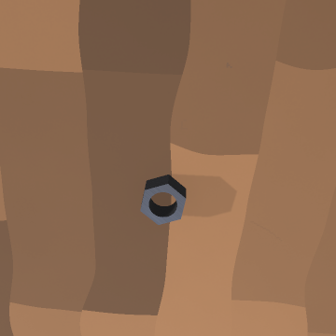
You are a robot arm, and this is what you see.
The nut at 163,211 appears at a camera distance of 8.2 in.
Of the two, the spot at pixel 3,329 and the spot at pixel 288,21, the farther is the spot at pixel 3,329.
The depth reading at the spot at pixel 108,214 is 8.4 in.
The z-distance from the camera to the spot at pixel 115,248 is 8.7 in.
